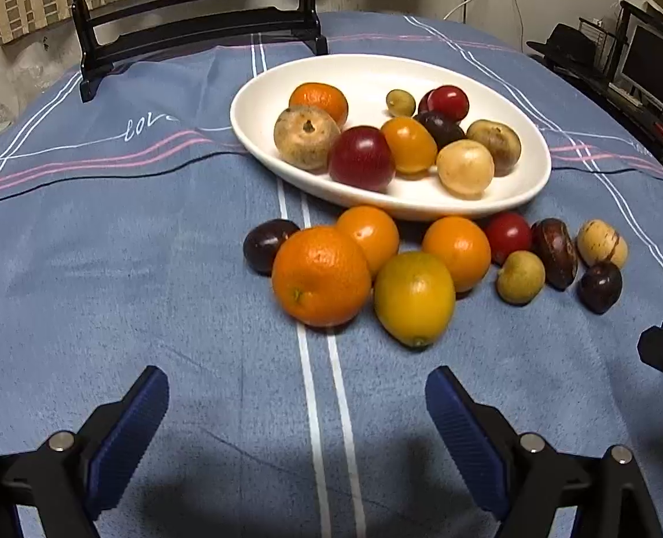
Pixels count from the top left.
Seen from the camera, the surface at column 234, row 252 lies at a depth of 19 cm.
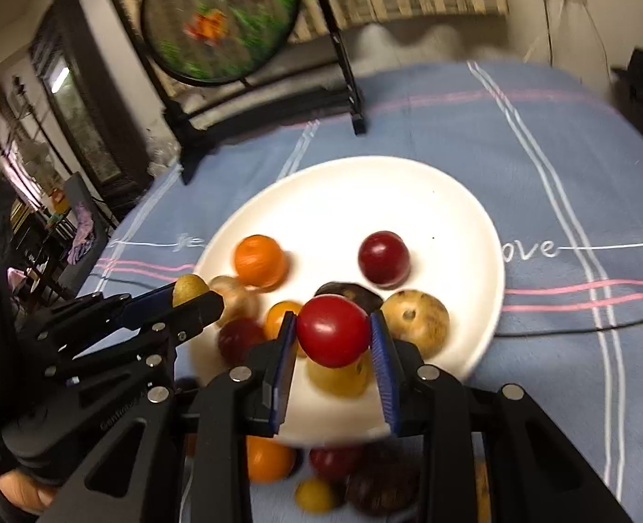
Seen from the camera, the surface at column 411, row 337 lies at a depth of 15 cm.
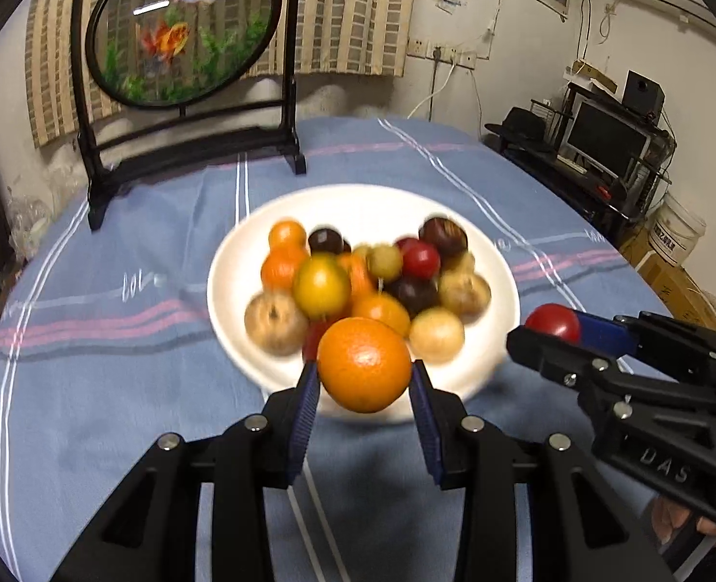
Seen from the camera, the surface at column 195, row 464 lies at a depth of 6 cm.
